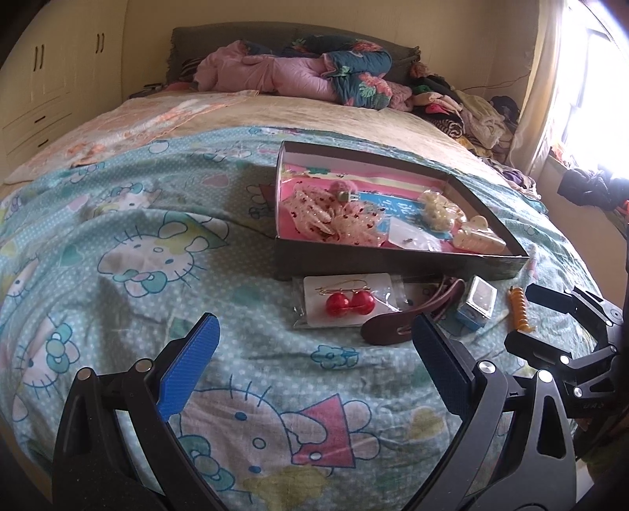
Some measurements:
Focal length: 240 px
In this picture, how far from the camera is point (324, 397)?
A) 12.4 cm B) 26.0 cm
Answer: A) 12.4 cm
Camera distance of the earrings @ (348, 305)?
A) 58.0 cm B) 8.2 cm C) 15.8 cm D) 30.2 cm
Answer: C) 15.8 cm
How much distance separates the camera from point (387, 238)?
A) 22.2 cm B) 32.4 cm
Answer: A) 22.2 cm
